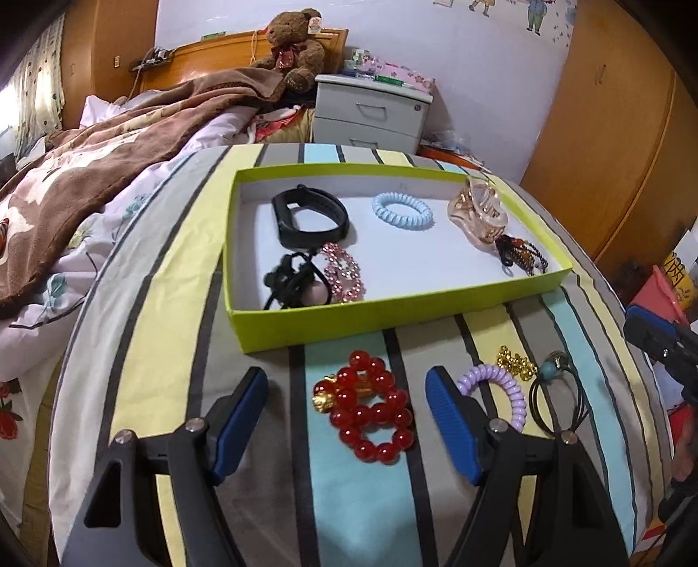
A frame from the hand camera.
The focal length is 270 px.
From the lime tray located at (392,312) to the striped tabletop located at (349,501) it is 94 millimetres.
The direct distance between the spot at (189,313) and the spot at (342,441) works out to 109 millimetres.
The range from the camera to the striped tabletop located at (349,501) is 91 millimetres.
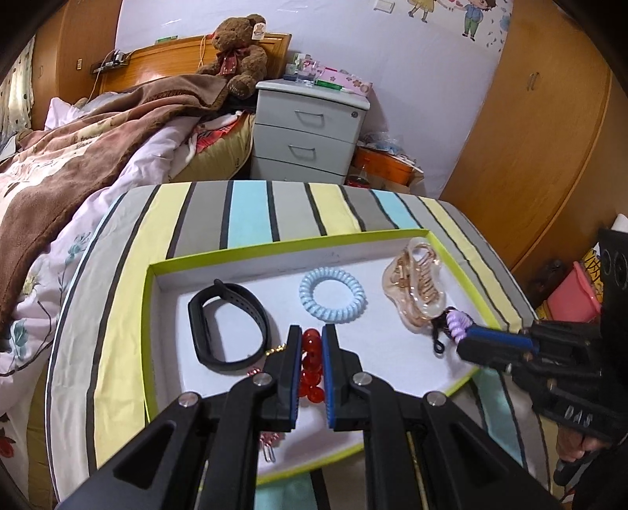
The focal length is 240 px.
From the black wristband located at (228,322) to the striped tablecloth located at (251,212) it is 140 millimetres.
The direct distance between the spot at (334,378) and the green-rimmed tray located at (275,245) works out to 126 millimetres.
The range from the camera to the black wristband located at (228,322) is 167 millimetres.
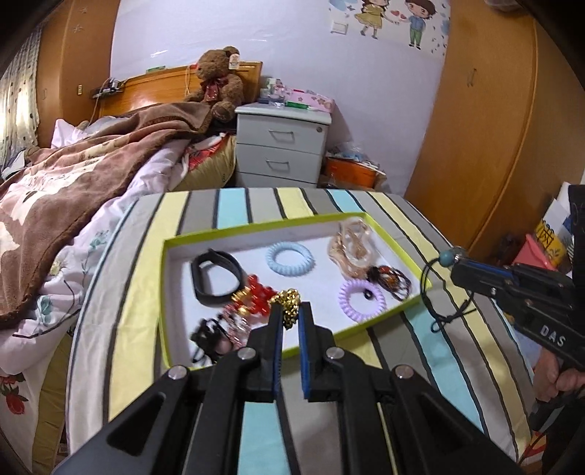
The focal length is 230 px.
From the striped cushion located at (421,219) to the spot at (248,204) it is 350 millimetres.
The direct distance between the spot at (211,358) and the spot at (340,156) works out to 1254 millimetres.
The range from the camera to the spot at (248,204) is 358 millimetres.
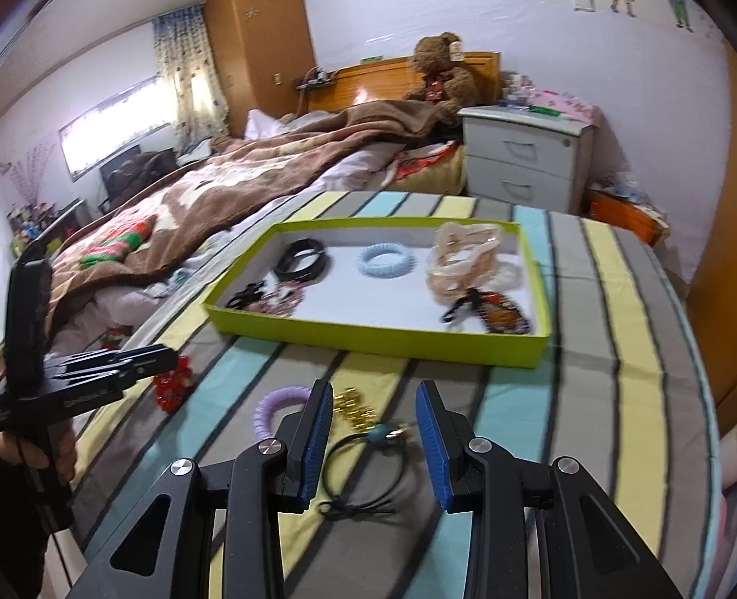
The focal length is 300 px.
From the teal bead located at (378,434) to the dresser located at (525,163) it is 921 millimetres.
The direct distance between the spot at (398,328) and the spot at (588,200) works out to 1126 millimetres.
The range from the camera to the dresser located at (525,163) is 766 millimetres.
